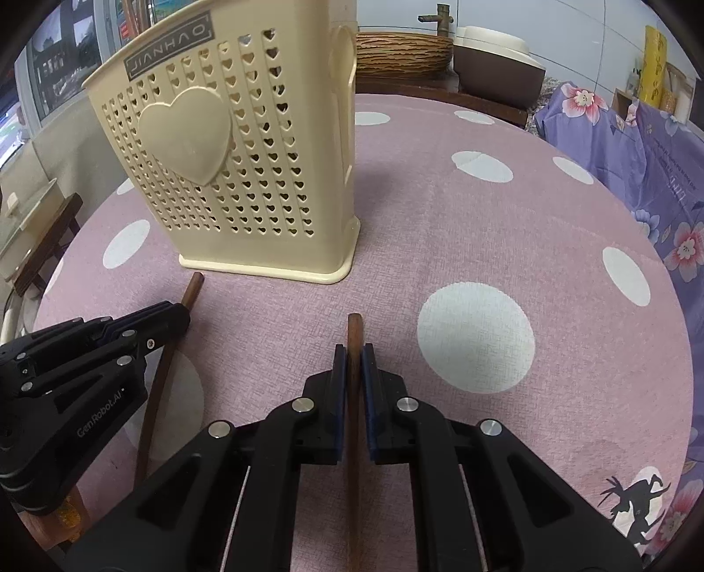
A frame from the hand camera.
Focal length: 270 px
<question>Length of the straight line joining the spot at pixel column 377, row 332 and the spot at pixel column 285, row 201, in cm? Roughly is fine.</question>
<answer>around 8 cm</answer>
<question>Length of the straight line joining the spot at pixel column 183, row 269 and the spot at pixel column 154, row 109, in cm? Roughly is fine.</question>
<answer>around 13 cm</answer>
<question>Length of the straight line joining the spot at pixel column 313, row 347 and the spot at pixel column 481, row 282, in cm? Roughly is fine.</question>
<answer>around 11 cm</answer>
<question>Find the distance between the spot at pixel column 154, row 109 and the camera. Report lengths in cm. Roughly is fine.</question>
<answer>around 7 cm</answer>
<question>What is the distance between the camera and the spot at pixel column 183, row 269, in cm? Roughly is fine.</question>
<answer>around 17 cm</answer>
